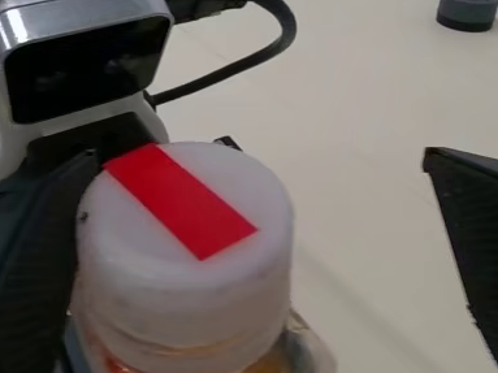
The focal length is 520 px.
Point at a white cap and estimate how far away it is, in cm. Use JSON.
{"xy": [182, 317], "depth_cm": 8.4}
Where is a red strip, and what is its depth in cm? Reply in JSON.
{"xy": [185, 205], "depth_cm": 9.5}
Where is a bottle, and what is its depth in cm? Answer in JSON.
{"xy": [196, 342], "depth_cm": 8.6}
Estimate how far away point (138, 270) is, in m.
0.084
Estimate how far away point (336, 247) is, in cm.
31.2
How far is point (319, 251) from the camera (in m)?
0.309
